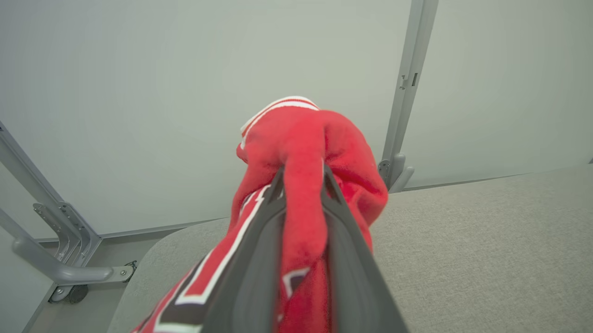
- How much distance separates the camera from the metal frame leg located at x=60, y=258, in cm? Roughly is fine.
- 59 centimetres.
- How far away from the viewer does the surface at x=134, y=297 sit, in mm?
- 315 millimetres.
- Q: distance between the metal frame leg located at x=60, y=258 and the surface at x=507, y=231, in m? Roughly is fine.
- 1.04 metres.
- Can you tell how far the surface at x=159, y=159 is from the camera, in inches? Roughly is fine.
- 25 inches.
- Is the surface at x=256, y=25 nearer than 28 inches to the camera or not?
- Yep.
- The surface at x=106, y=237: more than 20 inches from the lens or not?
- Yep.
